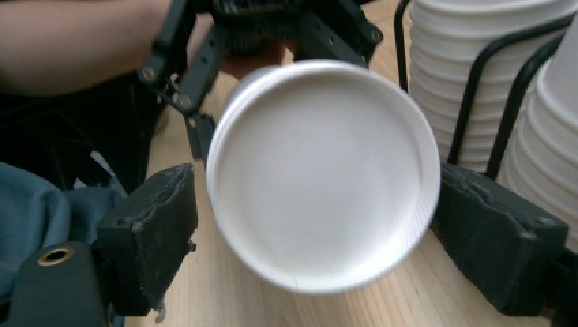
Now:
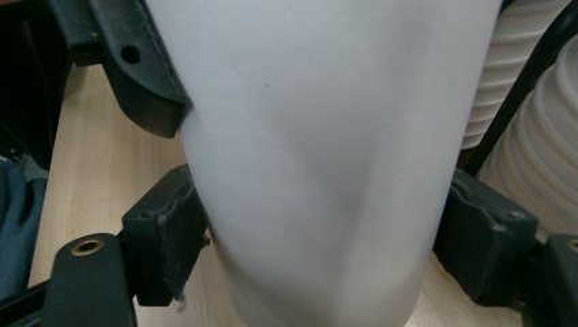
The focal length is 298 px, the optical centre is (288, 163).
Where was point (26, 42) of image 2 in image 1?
[131, 94]
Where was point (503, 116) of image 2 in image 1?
[509, 132]
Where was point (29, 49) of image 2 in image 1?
[133, 99]
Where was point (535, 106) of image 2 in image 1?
[529, 121]
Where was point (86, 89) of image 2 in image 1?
[170, 127]
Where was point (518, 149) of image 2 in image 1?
[522, 158]
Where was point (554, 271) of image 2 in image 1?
on the gripper
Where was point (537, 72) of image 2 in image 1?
[527, 96]
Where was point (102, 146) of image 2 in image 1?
hidden
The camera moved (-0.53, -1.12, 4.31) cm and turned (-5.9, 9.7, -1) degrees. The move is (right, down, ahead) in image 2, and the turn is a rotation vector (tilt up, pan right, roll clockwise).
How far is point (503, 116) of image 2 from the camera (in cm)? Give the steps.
Match in image 1: (509, 132)
Lens distortion: small
Without the rotation = (509, 132) rotated by (5.9, -9.7, 1) degrees = (442, 108)
Shift in x = 442 - 503 = -61 px
Pixels from centre = 442 - 288 = 154 px
Depth = (focal length * move right - pixels from centre * move ahead) / shift = (298 * (-0.53) - 154 * 4.31) / (-61) = (-157.94 - 663.74) / (-61) = -821.68 / (-61) = 13.5 cm
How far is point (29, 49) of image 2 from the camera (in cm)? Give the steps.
Match in image 1: (133, 99)
Lens distortion: small
Without the rotation = (133, 99) rotated by (5.9, -9.7, 1) degrees = (57, 53)
Shift in x = 57 - 29 = 28 px
Pixels from centre = 57 - 288 = -231 px
Depth = (focal length * move right - pixels from centre * move ahead) / shift = (298 * (-0.53) - (-231) * 4.31) / 28 = (-157.94 - (-995.61)) / 28 = 837.67 / 28 = 29.9 cm
